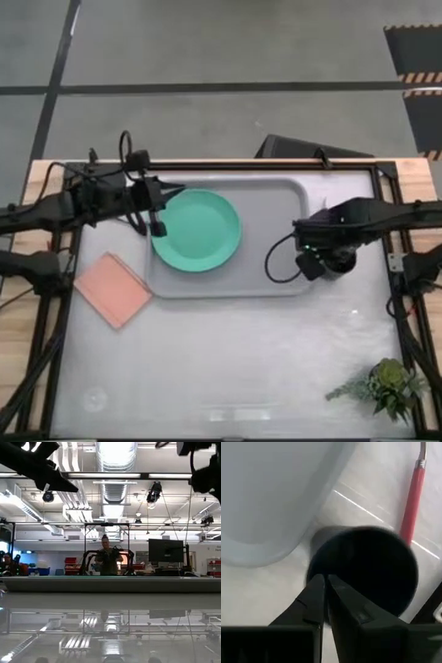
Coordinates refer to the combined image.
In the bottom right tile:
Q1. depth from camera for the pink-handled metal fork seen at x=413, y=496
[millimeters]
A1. 218 mm

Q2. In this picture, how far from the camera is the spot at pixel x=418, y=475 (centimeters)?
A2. 21.4 cm

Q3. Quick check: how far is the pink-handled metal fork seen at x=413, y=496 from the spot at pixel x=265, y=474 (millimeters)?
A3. 154 mm

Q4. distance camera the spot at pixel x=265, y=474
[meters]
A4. 0.194 m

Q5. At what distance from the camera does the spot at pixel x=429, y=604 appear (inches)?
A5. 10.0 in

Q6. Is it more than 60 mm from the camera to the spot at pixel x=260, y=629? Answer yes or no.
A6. no

